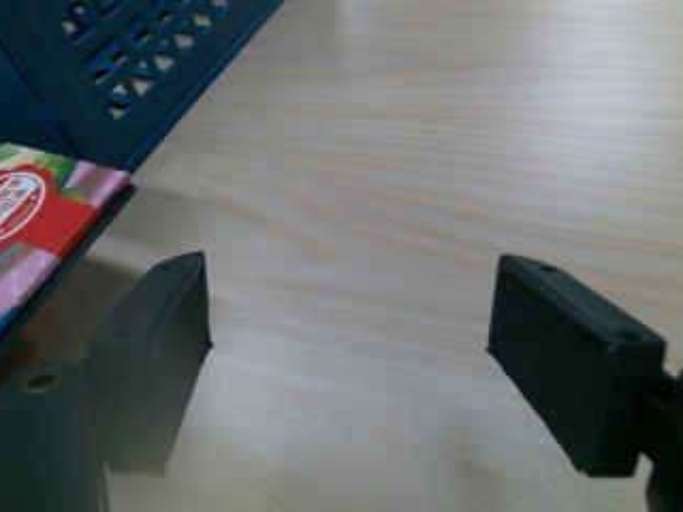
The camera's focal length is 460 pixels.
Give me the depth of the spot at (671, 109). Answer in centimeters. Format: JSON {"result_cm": 20.4}
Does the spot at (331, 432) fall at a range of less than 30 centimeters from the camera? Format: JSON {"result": true}
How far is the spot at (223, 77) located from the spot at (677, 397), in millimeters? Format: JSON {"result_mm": 244}
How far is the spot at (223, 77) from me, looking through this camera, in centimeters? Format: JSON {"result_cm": 24.9}
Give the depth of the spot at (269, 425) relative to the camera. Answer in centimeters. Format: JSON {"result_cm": 14.1}
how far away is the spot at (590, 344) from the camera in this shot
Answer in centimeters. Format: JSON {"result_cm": 7.4}
